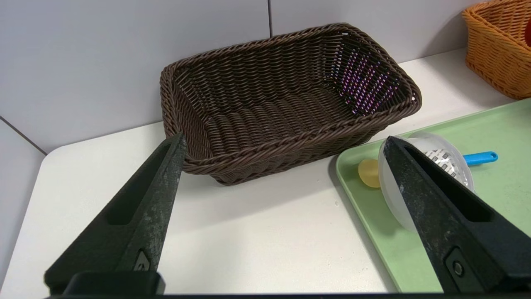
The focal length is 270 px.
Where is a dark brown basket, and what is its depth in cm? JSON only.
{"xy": [279, 100], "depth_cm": 45.0}
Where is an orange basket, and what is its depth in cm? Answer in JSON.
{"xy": [487, 57], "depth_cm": 43.0}
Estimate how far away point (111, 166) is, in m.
0.412
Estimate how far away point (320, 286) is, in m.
0.284
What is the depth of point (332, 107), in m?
0.429
